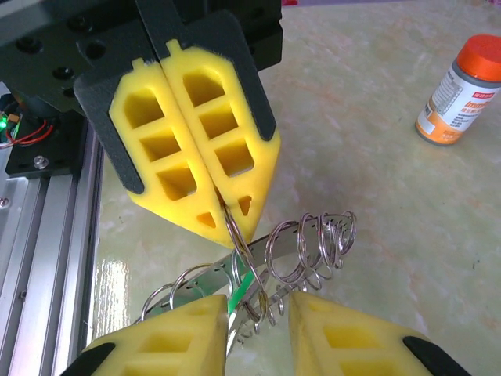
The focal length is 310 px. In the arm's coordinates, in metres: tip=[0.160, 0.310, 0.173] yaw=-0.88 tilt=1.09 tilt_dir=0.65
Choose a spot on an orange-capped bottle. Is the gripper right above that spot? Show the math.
Orange-capped bottle: pixel (470, 84)
Spot straight below the gripper: (245, 372)
Gap right in the image ~ 0.217 m
Gap up in the image ~ 0.228 m
Image right, in the arm's axes = (cos(yaw), sin(yaw)) = (cos(-0.88), sin(-0.88)) = (0.637, -0.771)
Image up, in the arm's axes = (-sin(yaw), cos(yaw)) = (0.771, 0.637)
Move = gap right * image right + gap up * image up = 0.217 * (0.637, -0.771) + 0.228 * (0.771, 0.637) = (0.314, -0.022) m
New position = tip + move = (0.160, 0.310) + (0.314, -0.022) = (0.474, 0.288) m
Length of the move = sqrt(0.314**2 + (-0.022)**2) = 0.315 m
Lined up (within 0.02 m)? 0.315 >= 0.02, so no
